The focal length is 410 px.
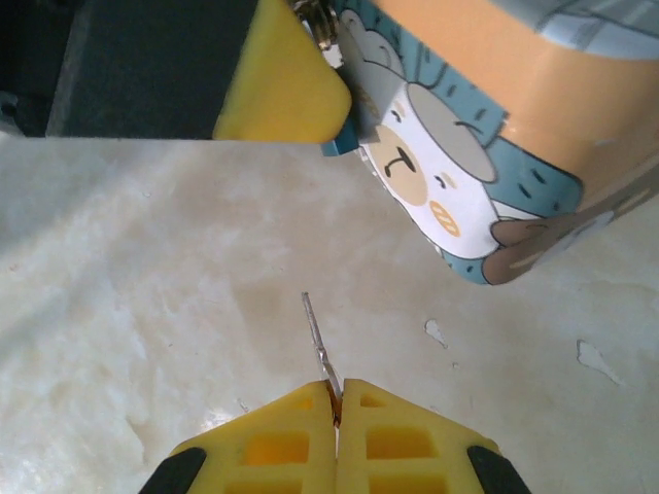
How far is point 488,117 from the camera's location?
77 mm

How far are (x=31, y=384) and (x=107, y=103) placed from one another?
0.203 metres

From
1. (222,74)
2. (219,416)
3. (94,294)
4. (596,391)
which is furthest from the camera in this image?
(94,294)

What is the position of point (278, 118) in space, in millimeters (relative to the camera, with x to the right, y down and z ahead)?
(-13, -33, 100)

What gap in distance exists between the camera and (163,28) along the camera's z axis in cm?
8.2

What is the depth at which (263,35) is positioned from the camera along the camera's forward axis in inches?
3.47

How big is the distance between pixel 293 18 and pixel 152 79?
0.034m

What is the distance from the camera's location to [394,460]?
0.060m

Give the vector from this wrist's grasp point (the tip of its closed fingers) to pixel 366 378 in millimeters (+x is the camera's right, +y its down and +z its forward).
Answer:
(13, 14, 64)

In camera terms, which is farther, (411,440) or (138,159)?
(138,159)

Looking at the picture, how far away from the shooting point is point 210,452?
0.063 m

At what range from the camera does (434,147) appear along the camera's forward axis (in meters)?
0.097

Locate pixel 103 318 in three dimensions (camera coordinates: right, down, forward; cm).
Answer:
(-12.1, 3.6, 21.6)

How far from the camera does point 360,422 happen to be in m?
0.072

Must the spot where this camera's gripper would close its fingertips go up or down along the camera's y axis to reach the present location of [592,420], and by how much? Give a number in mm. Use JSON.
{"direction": "down", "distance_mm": 19}

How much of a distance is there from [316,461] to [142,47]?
3.35 inches

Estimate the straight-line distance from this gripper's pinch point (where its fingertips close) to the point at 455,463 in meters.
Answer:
0.039

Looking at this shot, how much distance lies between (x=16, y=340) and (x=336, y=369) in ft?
0.650

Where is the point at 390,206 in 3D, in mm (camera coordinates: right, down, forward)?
(27, -20, 179)

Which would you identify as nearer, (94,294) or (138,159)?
(94,294)

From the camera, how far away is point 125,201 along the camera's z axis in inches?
9.53

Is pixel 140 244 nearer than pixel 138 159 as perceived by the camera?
Yes

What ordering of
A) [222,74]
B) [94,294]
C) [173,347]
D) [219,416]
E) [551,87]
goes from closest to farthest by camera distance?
[551,87] < [222,74] < [219,416] < [173,347] < [94,294]

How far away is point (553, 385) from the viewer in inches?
5.31

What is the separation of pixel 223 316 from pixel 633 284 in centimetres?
16.3

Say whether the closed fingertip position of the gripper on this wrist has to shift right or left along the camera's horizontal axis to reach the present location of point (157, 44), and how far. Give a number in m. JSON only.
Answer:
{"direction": "left", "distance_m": 0.036}

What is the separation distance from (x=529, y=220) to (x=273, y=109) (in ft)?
0.210
